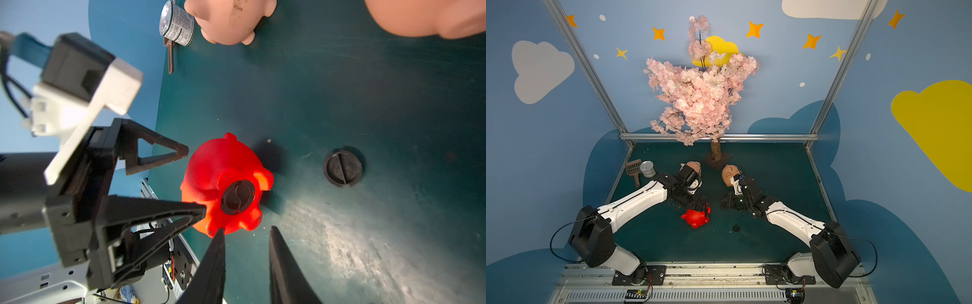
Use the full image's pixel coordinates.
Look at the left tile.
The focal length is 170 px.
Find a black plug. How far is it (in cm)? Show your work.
Position in the image: (238, 197)
Edge pixels: (223, 211), (252, 183)
Span in the image = √((252 - 223)² + (211 - 183)²) = 40 px
Real span ≈ 4.3 cm
Distance from the camera = focal length · real span / span in the image = 170 · 4.3 / 40 = 18.3 cm
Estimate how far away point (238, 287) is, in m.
0.265
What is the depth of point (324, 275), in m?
0.181
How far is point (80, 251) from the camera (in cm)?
12.8
